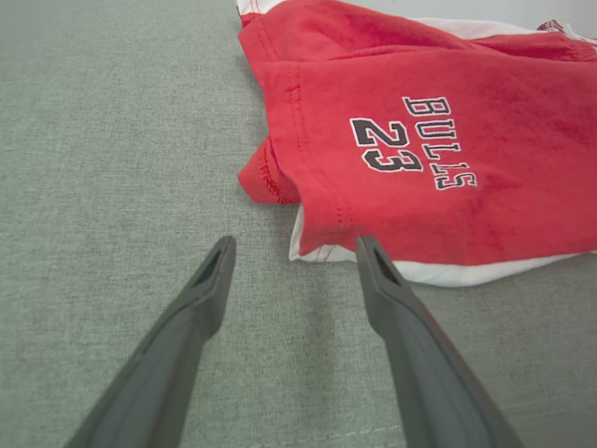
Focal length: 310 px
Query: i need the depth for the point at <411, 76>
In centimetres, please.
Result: roughly 15.8 centimeters
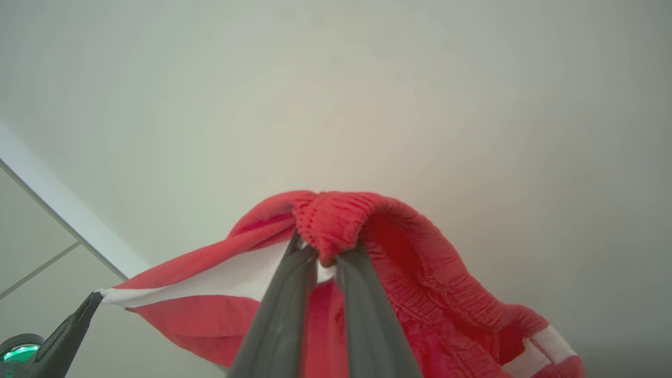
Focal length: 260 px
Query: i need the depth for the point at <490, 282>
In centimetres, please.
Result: roughly 26.5 centimeters
